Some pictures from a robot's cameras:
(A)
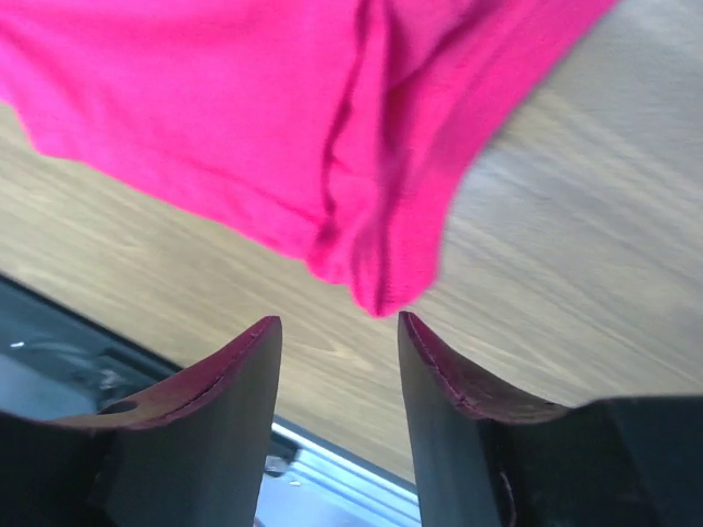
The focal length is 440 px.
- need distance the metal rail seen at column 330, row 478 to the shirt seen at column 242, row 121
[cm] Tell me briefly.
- Straight line: 34.6 cm.
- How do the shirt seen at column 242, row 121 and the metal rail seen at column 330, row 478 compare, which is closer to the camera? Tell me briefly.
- The shirt is nearer the lens.
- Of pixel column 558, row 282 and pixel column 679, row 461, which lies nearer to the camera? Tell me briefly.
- The nearer one is pixel column 679, row 461.
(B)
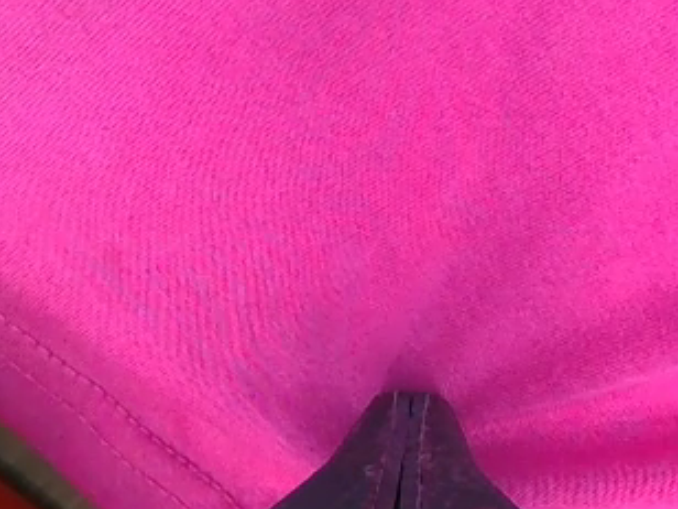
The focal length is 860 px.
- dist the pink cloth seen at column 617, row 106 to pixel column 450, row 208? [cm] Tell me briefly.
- Close to 2.7 cm.
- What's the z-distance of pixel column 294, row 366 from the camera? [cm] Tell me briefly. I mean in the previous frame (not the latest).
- Maybe 32.1 cm.
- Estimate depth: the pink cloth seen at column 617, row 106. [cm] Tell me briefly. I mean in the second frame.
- The pink cloth seen at column 617, row 106 sits about 11.4 cm away.
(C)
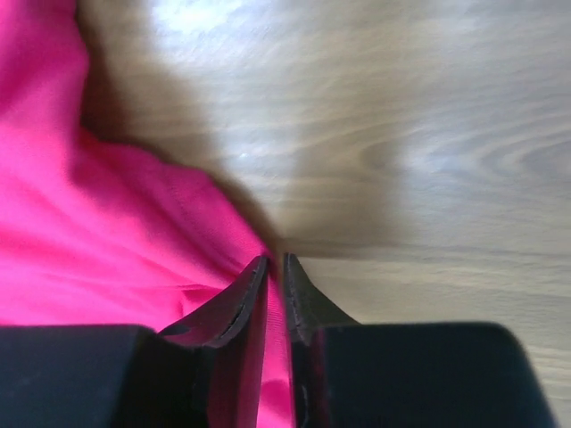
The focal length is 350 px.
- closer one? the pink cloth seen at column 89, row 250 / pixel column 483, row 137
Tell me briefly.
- pixel column 483, row 137
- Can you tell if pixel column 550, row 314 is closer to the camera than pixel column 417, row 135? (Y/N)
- N.
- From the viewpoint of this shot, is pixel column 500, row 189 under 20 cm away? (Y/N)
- Y.
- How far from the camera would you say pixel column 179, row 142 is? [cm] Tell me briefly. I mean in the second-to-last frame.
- Roughly 13.1 cm from the viewpoint.
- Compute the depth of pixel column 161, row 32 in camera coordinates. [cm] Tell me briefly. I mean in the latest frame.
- Maybe 11.7 cm.
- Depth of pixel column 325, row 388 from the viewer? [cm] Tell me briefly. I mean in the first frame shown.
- The camera is 32.9 cm from pixel column 325, row 388.
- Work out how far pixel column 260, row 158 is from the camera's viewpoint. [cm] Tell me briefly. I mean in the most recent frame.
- The depth is 13.5 cm.
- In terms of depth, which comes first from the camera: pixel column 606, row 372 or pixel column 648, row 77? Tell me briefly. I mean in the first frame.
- Should be pixel column 648, row 77.
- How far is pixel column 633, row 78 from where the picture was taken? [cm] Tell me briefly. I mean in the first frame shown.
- Roughly 15.7 cm.
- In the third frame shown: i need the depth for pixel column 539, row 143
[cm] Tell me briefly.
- Depth: 11.0 cm.
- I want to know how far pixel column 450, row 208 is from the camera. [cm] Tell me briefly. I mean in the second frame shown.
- 12.5 cm.
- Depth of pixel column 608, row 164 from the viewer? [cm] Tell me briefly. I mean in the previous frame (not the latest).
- Around 11.7 cm.
